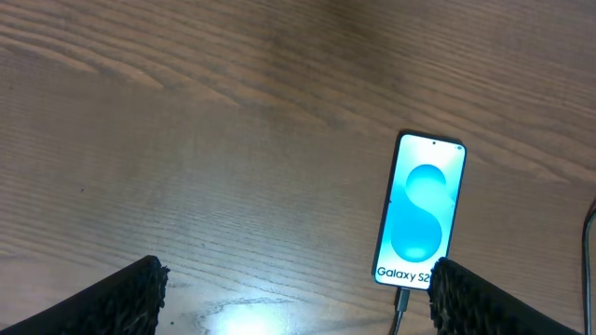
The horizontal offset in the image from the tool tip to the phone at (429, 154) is 13.3 cm right.
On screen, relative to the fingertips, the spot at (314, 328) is lower.
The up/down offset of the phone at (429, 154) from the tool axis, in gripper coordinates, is 5.1 cm down.
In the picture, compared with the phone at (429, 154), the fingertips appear lower.
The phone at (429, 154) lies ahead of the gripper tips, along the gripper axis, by 21.3 cm.
